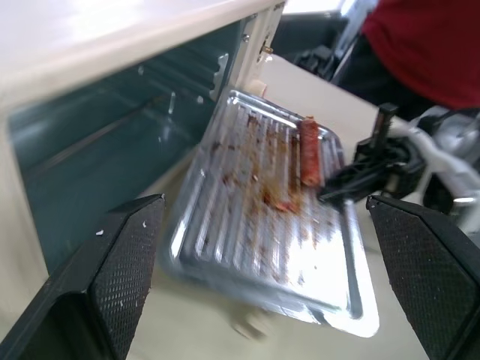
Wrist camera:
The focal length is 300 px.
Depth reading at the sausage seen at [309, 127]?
312 mm
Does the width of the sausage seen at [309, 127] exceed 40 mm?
No
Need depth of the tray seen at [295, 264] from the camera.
206 mm
